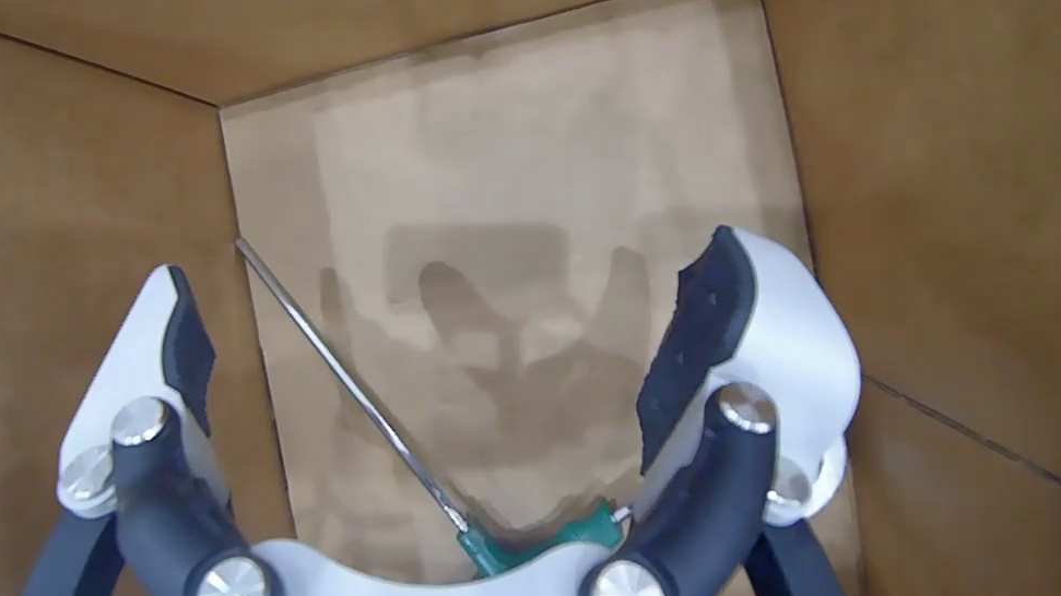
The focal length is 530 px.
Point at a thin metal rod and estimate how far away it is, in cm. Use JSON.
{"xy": [252, 259], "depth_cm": 22.4}
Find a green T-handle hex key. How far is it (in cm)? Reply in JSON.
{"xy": [491, 559], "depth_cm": 19.5}
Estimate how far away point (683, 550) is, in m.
0.061
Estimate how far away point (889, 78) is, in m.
0.120
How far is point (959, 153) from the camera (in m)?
0.101
